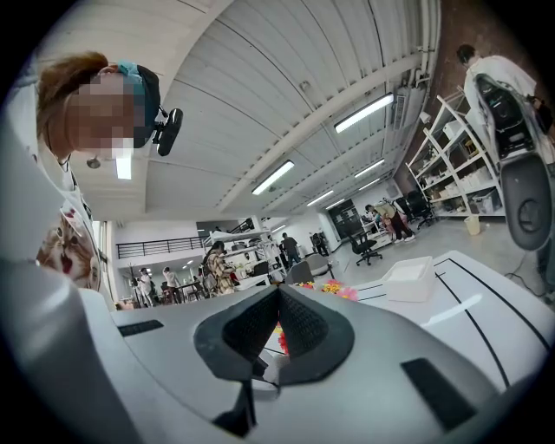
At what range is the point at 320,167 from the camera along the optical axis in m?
3.810

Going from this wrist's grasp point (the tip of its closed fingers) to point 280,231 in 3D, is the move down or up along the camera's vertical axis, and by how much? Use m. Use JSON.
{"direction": "down", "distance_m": 0.366}

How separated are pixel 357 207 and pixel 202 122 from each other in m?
5.559

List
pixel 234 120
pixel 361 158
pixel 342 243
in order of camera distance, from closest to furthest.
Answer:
pixel 234 120 → pixel 361 158 → pixel 342 243

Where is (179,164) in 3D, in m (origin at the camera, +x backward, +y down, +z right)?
(-1.823, -0.978, -1.737)

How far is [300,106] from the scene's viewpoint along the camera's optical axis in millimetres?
1680

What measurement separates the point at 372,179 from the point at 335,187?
1.574 m

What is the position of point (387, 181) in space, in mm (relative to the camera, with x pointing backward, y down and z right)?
(-4316, -1599, 4345)

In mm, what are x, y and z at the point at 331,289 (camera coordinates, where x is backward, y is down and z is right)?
(-211, 123, 93)

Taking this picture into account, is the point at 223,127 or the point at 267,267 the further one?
the point at 267,267

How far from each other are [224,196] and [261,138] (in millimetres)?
1978

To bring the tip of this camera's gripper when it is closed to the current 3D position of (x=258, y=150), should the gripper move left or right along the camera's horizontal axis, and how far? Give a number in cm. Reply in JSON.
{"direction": "left", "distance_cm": 40.5}

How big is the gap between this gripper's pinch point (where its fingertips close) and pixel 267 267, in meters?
2.839

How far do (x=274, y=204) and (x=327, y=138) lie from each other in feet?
9.136

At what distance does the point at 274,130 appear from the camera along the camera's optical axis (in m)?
2.021

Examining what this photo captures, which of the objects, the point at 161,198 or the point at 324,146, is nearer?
the point at 161,198

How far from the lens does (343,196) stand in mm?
4919

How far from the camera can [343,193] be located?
492.3cm

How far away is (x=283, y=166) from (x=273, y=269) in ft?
9.972

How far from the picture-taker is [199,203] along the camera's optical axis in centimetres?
323.2

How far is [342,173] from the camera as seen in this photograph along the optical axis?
14.868 feet

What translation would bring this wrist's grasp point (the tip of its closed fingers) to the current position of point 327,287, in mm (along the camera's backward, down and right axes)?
(-113, 70, 95)

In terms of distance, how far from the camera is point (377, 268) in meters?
2.219

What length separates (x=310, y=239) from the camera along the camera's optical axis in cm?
465.5

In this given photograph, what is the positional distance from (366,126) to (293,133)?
203.0 centimetres

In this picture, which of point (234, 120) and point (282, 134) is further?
point (282, 134)

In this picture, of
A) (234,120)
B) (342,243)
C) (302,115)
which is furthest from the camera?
(342,243)
